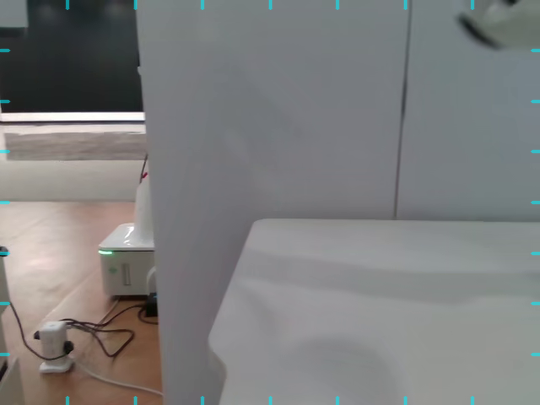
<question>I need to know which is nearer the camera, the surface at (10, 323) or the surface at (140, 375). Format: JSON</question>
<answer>{"answer": "surface at (140, 375)"}</answer>
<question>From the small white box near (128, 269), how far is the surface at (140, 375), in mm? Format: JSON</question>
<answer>{"answer_mm": 497}</answer>
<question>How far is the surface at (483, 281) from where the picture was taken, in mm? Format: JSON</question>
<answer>{"answer_mm": 562}</answer>
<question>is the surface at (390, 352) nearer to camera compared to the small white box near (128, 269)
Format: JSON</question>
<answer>{"answer": true}</answer>
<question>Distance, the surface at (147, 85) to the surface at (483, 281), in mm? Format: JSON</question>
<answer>{"answer_mm": 501}</answer>
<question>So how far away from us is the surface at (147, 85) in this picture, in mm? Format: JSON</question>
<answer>{"answer_mm": 716}</answer>
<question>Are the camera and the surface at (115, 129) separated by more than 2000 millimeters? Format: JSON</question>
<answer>{"answer": true}</answer>
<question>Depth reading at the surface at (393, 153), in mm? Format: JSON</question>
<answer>{"answer_mm": 735}</answer>
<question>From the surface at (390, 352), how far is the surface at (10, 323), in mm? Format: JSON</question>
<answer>{"answer_mm": 1611}</answer>
